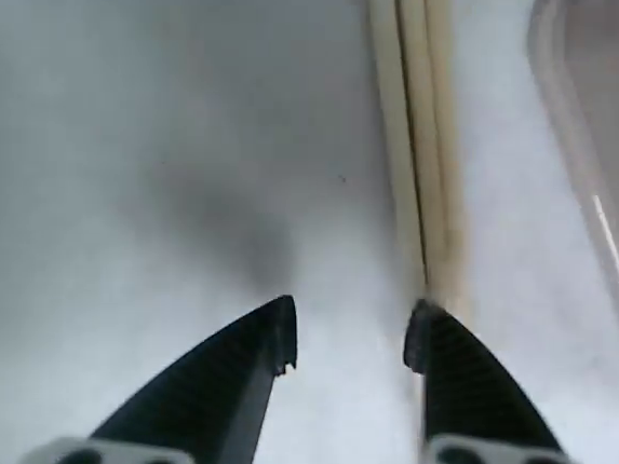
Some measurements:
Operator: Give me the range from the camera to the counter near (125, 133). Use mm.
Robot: 125 mm.
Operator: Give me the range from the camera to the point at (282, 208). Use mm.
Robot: 134 mm.
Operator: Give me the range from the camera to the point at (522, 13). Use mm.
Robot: 124 mm.
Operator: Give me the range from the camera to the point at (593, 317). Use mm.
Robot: 148 mm.
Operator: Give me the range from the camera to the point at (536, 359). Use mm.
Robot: 150 mm.
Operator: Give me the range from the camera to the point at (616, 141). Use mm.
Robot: 132 mm.
